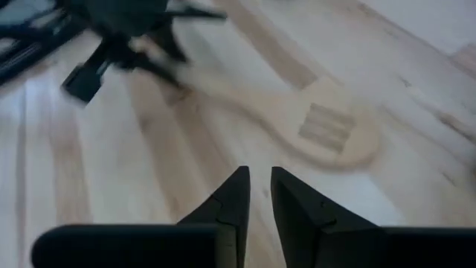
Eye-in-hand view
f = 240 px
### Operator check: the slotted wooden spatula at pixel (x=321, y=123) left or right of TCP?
Right, as far as I can tell.

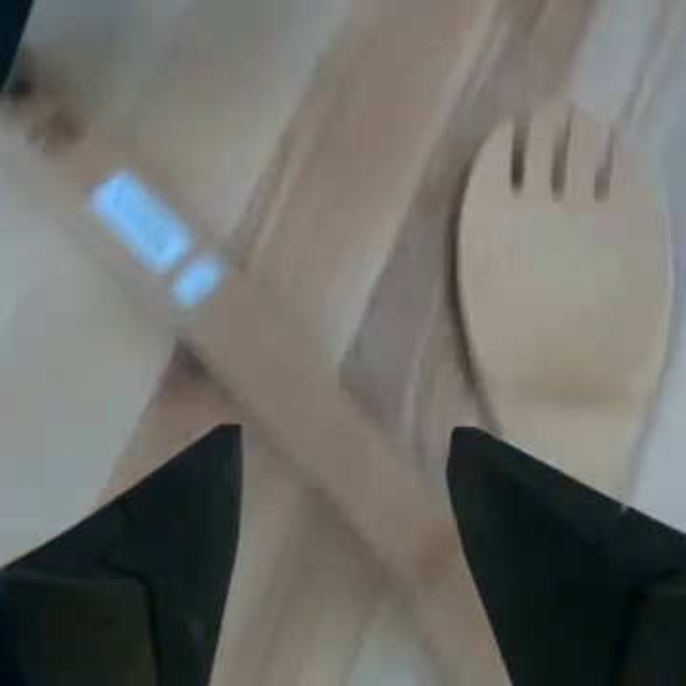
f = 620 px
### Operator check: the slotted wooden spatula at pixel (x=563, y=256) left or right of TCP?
Right, as far as I can tell.

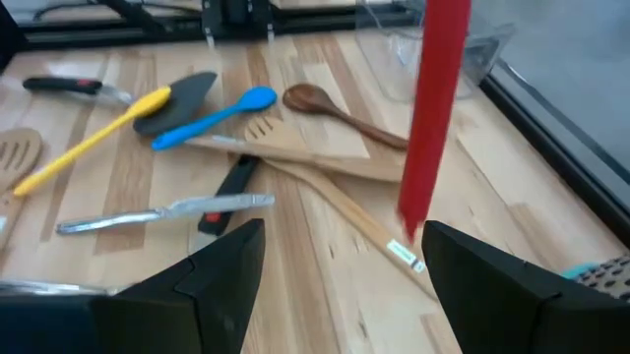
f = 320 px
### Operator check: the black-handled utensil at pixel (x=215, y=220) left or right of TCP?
Left, as far as I can tell.

